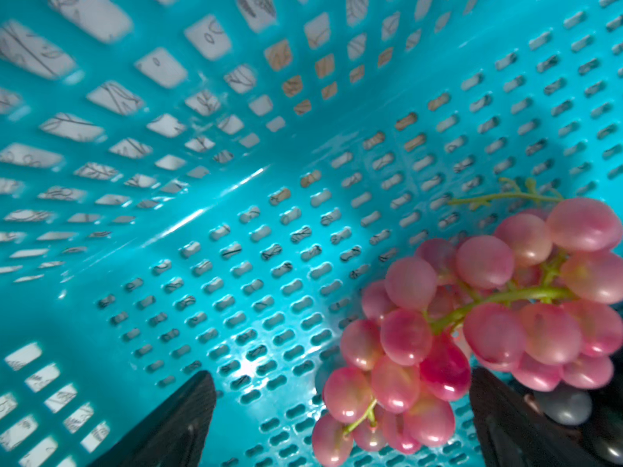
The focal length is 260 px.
**Question:** What distance is the spot at 498,193 from the camera at? Answer in a sentence.
**Answer:** Its depth is about 11.5 cm.

**Question:** What is the distance between the camera and the spot at 460,62? Tell me briefly.
**Answer:** Maybe 10.5 cm.

**Question:** Tell me how far it is between the spot at 460,62 and the spot at 128,241. Tell me briefly.
**Answer:** Best guess: 16.5 cm.

**Question:** How far off is the spot at 154,263 from whoever took this picture? Answer in a sentence.
**Answer:** I'd say 13.2 cm.

